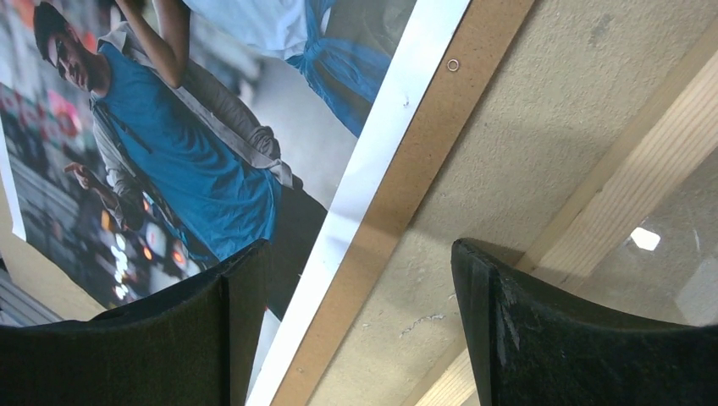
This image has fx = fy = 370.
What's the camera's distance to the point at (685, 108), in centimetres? 10.3
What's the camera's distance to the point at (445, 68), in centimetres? 12.6
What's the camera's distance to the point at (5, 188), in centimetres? 32.5
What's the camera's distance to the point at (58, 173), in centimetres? 27.2
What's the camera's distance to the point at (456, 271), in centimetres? 14.5
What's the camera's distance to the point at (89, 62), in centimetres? 20.5
